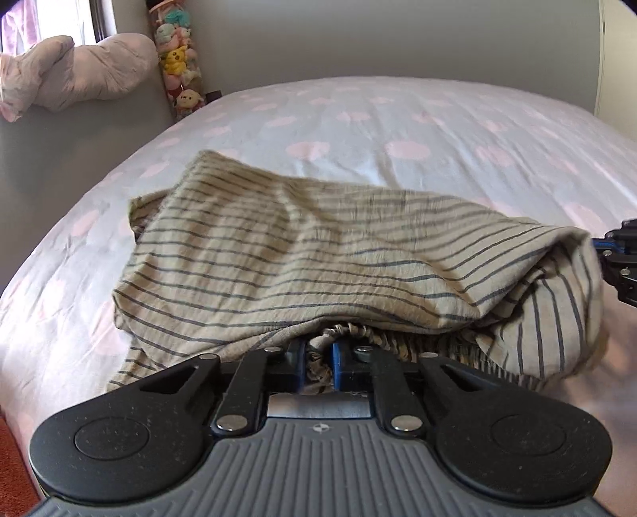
between pixel (497, 98) and pixel (306, 17) which is further from camera
(A) pixel (306, 17)
(B) pixel (497, 98)
A
Pixel (485, 60) vs pixel (234, 410): how much deeper into the scene is the first?
(A) 48.1 in
(B) 100.5 in
A
How much distance separates the camera from pixel (262, 66)?
(A) 31.7 in
(B) 61.3 in
B
So how far is pixel (306, 17) from pixel (234, 410)?
(A) 77.8 in
(B) 162.5 in
(C) 339.4 in
A
closer to camera: pixel (129, 52) or pixel (341, 153)?
(A) pixel (129, 52)
(B) pixel (341, 153)
B
Find the distance between pixel (497, 98) and pixel (341, 153).
(A) 104.6 in
(B) 54.1 in
(C) 28.0 in
C
